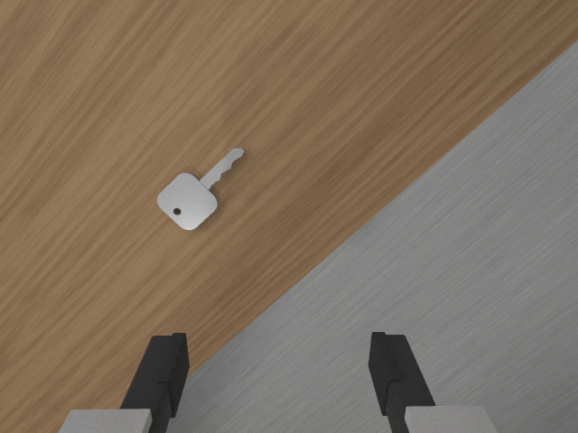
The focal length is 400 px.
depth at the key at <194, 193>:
0.205 m
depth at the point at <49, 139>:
0.199 m
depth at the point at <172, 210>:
0.208 m
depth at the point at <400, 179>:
0.206 m
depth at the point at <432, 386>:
0.254 m
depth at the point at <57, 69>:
0.188 m
